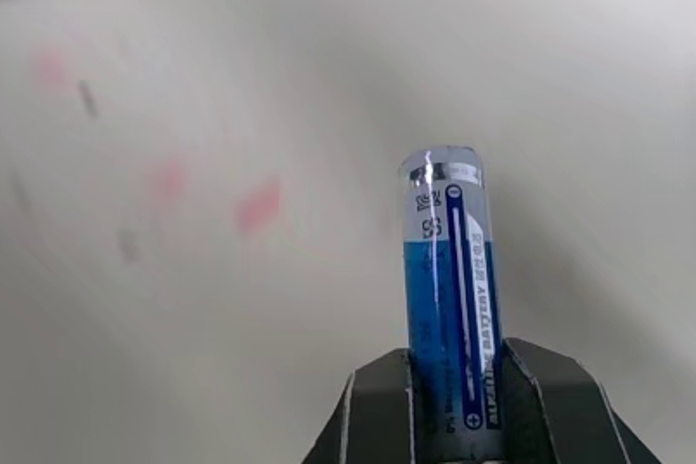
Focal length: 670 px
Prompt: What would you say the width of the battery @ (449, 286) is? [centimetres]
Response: About 1.3 centimetres

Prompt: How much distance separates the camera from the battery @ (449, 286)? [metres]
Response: About 0.095 metres

